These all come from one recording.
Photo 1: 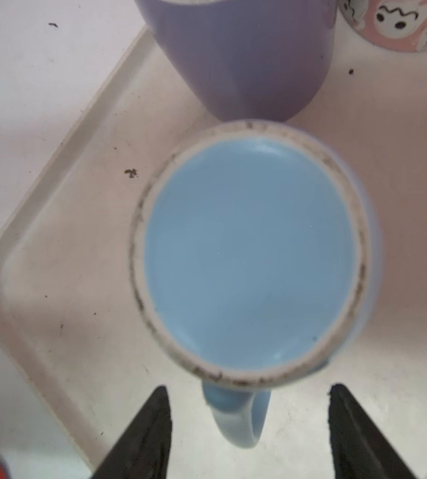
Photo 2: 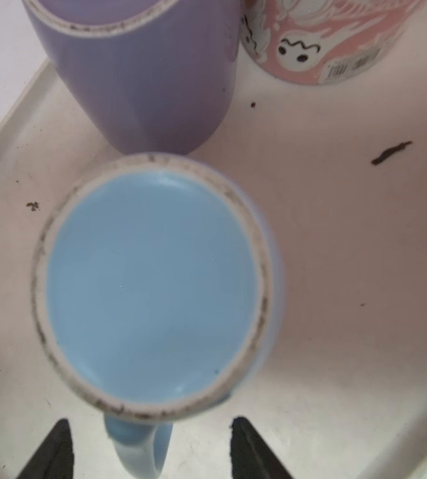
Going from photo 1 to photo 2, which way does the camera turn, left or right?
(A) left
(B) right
(B)
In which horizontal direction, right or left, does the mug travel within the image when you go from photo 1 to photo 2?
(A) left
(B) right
(A)
